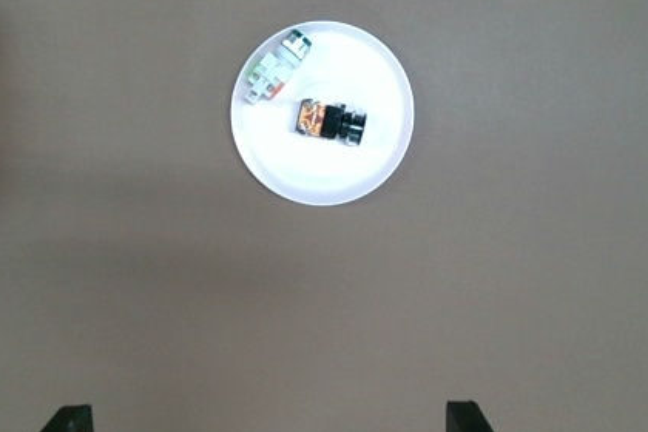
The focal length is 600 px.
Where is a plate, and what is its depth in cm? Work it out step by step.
Position in the image: (352, 70)
Endpoints: (321, 20), (321, 204)
Size in pixels = 204 - 20 = 184 px
True size ~ 18.5 cm
Depth = focal length * true size / size in pixels = 600 * 18.5 / 184 = 60.3 cm
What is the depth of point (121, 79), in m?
0.619
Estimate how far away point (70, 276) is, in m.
0.649
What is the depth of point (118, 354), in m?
0.660
